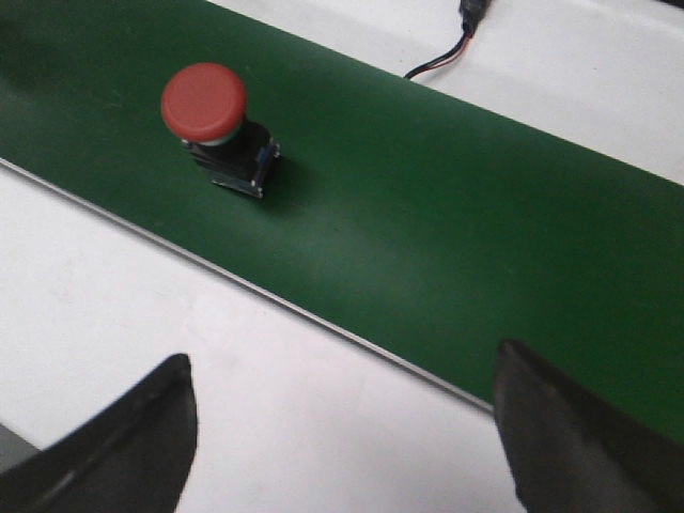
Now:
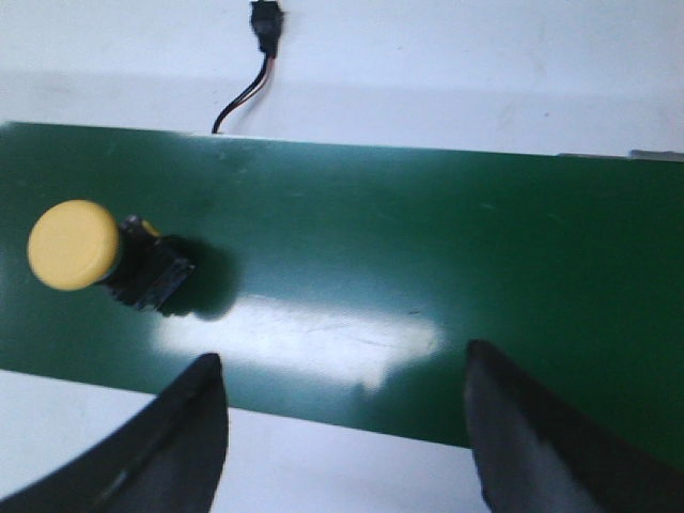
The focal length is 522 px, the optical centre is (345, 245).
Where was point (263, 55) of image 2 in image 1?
[462, 31]
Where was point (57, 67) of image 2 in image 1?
out of view
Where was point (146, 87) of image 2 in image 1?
[339, 24]
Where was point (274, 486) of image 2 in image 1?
[355, 430]
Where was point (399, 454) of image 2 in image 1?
[484, 442]
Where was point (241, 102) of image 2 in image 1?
[431, 67]
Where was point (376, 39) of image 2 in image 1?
[574, 52]
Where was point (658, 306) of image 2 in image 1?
out of view
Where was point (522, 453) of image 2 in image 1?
on the gripper
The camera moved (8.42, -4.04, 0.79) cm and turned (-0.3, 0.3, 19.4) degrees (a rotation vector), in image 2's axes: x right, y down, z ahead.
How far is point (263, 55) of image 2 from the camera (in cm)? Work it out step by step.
In image 1: (462, 31)
Lens distortion: small
Without the rotation = (462, 31) rotated by (0.3, -0.3, -19.4) degrees = (381, 2)
Shift in x = 381 - 263 = 118 px
Pixels from centre = 381 - 345 = 36 px
Depth = (focal length × move right - pixels from centre × move ahead) / shift = (522 × 8.42 - 36 × 0.79) / 118 = (4395.24 - 28.44) / 118 = 4366.8 / 118 = 37.0 cm
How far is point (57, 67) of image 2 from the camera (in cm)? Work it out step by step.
In image 1: out of view, so can't triangulate
Estimated depth ≈ 40.2 cm
